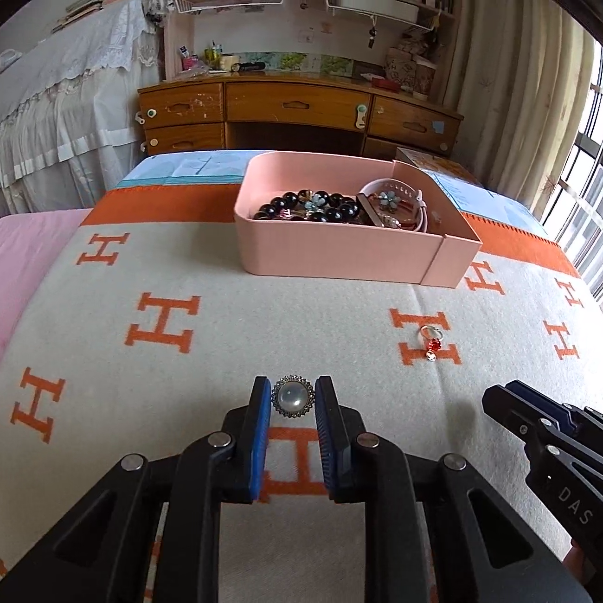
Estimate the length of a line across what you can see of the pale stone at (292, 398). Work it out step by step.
Physical span ≈ 2.0 cm
Opposite edges: (292, 375), (292, 418)
Span in pixels = 418 - 375 = 43 px
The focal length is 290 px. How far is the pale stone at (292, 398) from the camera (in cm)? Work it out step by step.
Distance from the camera = focal length * physical span / span in pixels = 290 * 2.0 / 43 = 13.5 cm
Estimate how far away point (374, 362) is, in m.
0.162
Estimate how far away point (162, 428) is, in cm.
13.1
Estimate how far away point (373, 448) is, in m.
0.073
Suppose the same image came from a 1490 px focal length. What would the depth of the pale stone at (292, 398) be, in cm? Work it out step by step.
Distance from the camera = focal length * physical span / span in pixels = 1490 * 2.0 / 43 = 69.3 cm
